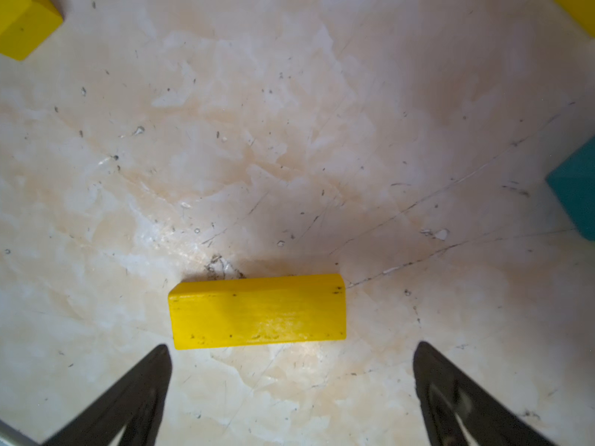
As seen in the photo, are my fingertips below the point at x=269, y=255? Yes.
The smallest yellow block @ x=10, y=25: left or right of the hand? Confirmed: left.
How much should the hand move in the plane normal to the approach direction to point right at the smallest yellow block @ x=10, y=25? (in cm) The gripper should go 12.0 cm left and 10.9 cm up.
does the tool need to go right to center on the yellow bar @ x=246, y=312 No.
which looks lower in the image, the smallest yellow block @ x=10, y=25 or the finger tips In the image, the finger tips appear lower than the smallest yellow block @ x=10, y=25.
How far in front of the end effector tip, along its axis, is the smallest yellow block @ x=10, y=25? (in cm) 6.7 cm in the pointing direction.
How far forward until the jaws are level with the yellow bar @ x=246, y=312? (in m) Approx. 0.033 m.
